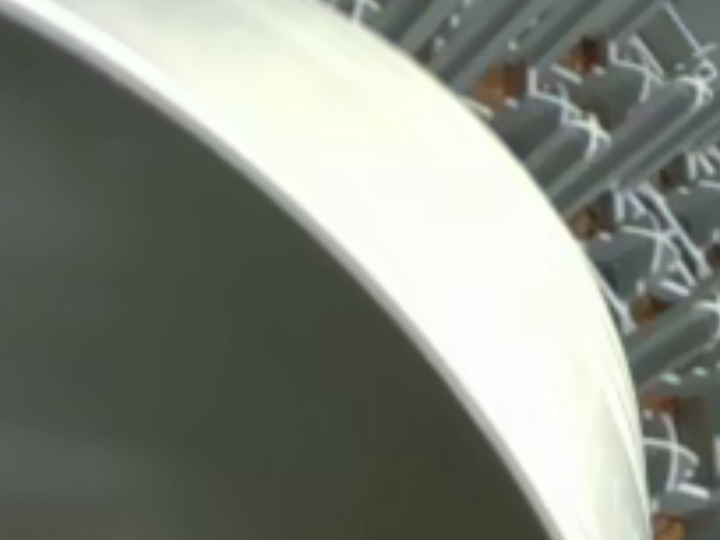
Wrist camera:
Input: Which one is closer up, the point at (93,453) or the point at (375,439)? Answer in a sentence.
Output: I'd say the point at (375,439).
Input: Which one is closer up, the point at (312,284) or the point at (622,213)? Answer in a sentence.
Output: I'd say the point at (312,284).
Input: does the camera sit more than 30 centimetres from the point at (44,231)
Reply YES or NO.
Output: NO
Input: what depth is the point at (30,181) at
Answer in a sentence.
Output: Its depth is about 14.8 centimetres.
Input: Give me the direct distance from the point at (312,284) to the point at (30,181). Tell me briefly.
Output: roughly 3.7 centimetres
